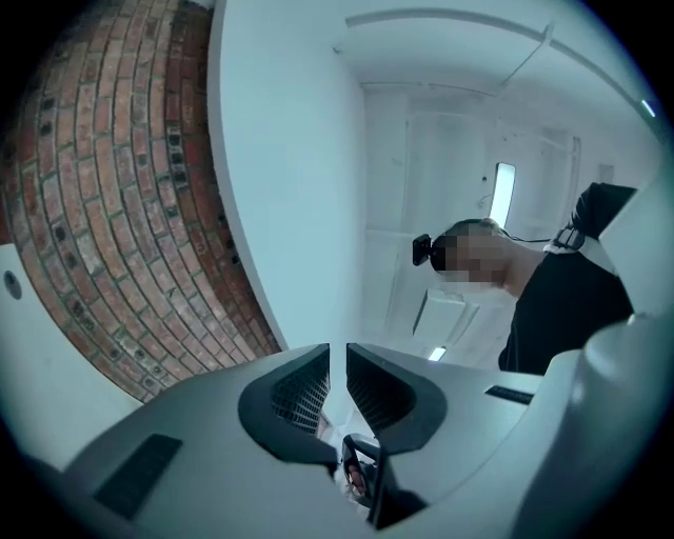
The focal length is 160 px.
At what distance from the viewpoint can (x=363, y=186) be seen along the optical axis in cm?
167.5

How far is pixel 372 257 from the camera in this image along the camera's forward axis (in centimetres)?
219.5

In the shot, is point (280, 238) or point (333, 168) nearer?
point (280, 238)

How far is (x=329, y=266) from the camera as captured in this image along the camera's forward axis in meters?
1.21

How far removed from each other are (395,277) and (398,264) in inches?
8.43

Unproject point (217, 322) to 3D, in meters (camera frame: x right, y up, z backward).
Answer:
(-0.505, -0.233, -0.574)

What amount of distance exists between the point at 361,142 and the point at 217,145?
151.3 centimetres

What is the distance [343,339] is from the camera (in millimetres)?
2043

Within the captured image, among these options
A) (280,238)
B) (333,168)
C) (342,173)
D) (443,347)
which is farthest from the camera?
(443,347)

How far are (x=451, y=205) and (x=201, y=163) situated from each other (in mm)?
2153

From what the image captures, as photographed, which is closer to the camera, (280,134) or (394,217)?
(280,134)

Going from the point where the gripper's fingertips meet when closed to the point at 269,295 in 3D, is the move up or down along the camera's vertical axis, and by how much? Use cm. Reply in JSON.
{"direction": "down", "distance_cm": 6.5}

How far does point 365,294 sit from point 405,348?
5.235 ft

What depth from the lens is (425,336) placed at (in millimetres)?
2375

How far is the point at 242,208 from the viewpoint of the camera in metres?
0.47

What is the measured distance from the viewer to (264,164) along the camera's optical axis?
1.648 ft

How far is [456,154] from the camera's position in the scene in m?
1.25

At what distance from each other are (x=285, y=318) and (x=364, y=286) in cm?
184.4

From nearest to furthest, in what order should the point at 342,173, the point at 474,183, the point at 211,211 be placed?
the point at 211,211
the point at 342,173
the point at 474,183

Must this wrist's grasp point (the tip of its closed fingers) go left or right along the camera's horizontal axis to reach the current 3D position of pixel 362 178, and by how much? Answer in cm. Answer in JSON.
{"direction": "right", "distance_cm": 29.4}

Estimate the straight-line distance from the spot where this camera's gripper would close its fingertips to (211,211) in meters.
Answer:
0.66

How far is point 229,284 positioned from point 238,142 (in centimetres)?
55.0

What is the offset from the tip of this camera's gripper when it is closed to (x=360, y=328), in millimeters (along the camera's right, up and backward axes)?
(498, -1155, -2925)

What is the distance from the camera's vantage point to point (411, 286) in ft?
7.23

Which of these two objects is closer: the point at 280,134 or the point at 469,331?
the point at 280,134

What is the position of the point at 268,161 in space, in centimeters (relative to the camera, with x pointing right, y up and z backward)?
(-25.4, 40.5, -51.0)

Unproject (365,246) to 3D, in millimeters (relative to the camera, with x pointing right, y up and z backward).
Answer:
(420, 297, -2146)
